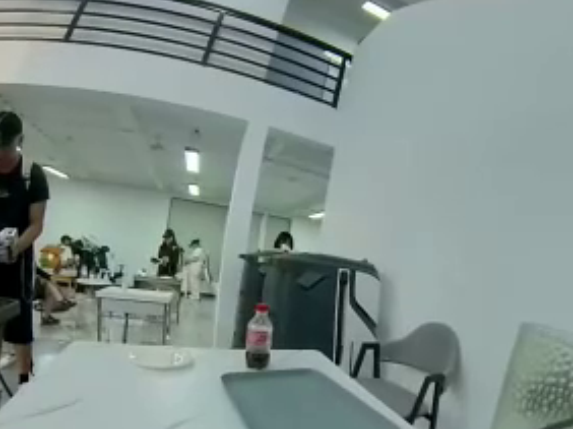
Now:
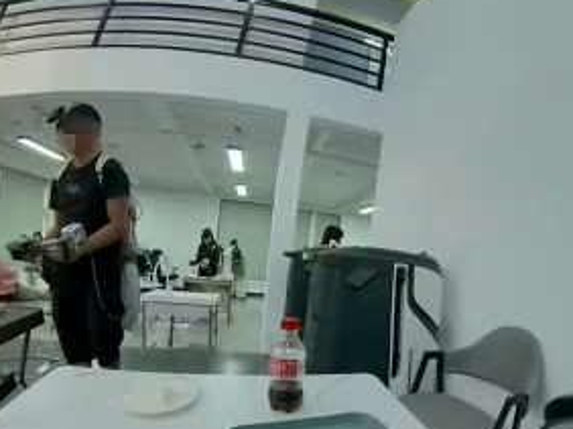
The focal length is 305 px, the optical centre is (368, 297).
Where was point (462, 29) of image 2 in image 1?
[412, 61]
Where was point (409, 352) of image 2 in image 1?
[350, 344]
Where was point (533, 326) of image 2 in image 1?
[452, 321]
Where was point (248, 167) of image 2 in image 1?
[203, 169]
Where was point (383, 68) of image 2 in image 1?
[339, 85]
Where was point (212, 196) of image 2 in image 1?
[163, 193]
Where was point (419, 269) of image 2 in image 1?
[360, 274]
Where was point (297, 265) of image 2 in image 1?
[251, 267]
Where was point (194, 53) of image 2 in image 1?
[161, 58]
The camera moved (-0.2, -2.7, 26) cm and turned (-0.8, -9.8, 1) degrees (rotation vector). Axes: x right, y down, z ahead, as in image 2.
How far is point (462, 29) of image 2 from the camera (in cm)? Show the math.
Same point in image 1: (412, 61)
Lens distortion: too large to triangulate
Depth ~ 174.3 cm
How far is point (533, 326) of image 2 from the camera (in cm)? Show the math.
Same point in image 1: (452, 321)
Lens distortion: too large to triangulate
Depth ~ 123.9 cm
